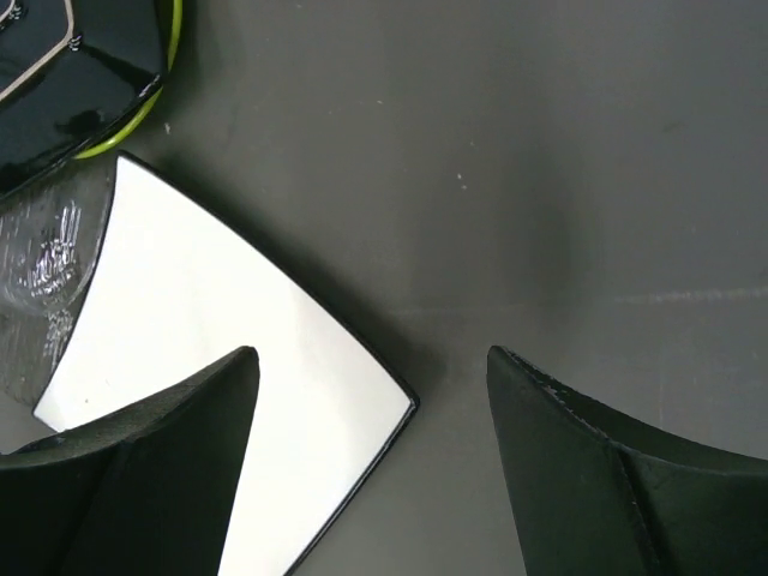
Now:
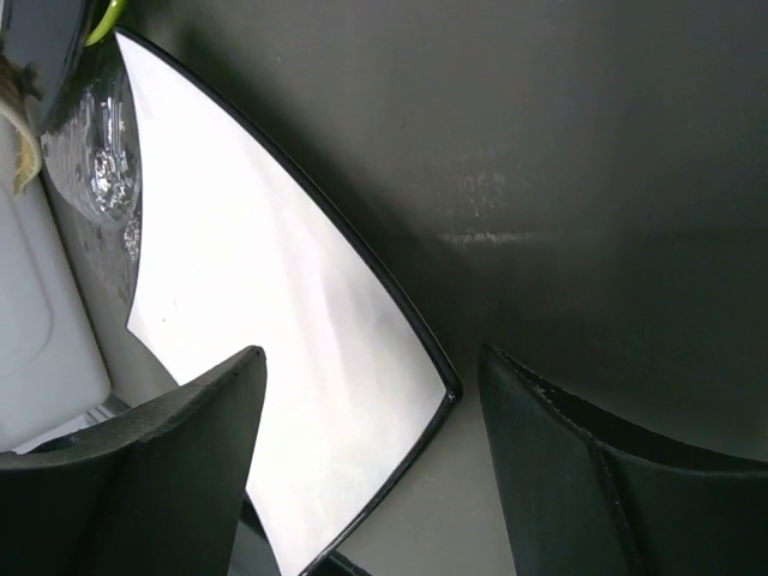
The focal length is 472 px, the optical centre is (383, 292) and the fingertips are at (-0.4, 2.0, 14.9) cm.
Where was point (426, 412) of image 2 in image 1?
[388, 421]
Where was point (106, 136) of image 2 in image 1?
[62, 230]
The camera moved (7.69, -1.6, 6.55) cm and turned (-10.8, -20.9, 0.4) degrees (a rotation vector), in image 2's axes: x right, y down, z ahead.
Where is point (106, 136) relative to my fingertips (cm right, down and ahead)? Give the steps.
Same point in image 1: (62, 230)
Lens distortion: small
With the camera's turn undone = (62, 230) rotated by (10.8, 20.9, -0.4) degrees = (264, 154)
Parallax in x = 264 - 106 = 158 px
Pixels from centre = 264 - 383 = -119 px
Depth = (focal length * move right - pixels from centre * move ahead) / parallax = (472 * 7.69 - (-119) * 6.55) / 158 = (3629.68 - (-779.45)) / 158 = 4409.13 / 158 = 27.9 cm
Right of the camera ~ -16.6 cm
Down from the camera ~ -9.3 cm
Offset = (right, down, depth) - fingertips = (-16.6, -9.3, 27.9) - (-0.4, 2.0, 14.9) = (-16.2, -11.3, 13.0) cm
If I closed now, would that point be between the fingertips? no
